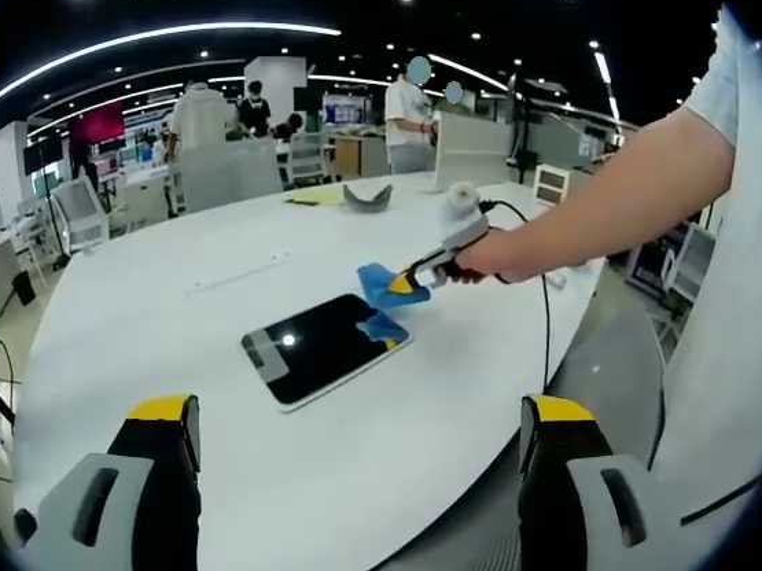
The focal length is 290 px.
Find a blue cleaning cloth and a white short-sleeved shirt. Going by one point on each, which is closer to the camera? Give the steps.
Blue cleaning cloth: pixel (374, 277), depth ≈ 48.1 cm
White short-sleeved shirt: pixel (408, 103), depth ≈ 158.6 cm
Comparison: 48.1 < 158.6
Closer: blue cleaning cloth
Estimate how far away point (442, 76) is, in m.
4.90
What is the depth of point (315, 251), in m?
0.72
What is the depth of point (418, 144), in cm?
168.7
